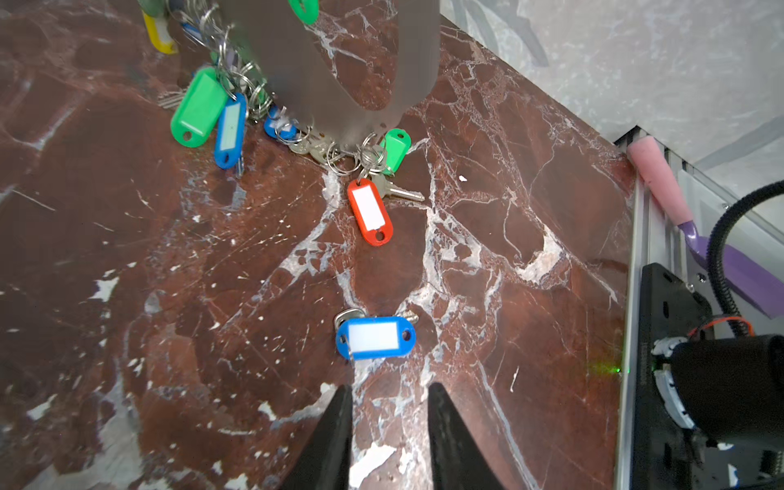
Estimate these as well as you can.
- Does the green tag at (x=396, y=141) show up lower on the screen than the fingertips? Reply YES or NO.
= NO
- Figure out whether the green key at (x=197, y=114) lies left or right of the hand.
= left
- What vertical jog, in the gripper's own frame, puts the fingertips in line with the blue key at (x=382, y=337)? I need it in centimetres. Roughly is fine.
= 3 down
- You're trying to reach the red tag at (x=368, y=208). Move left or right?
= left
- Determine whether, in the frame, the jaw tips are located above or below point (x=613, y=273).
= below
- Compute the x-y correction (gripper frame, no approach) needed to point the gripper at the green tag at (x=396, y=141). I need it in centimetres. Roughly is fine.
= 1 right, then 6 up
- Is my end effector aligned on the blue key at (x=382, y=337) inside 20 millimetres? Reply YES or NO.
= NO
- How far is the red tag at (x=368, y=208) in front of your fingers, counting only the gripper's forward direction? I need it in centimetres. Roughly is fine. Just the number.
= 12
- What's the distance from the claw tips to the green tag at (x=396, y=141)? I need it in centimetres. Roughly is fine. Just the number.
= 18
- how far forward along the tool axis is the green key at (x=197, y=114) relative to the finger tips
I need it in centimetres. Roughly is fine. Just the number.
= 13
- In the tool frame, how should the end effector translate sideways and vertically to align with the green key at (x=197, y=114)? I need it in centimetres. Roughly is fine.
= 12 left, then 8 up
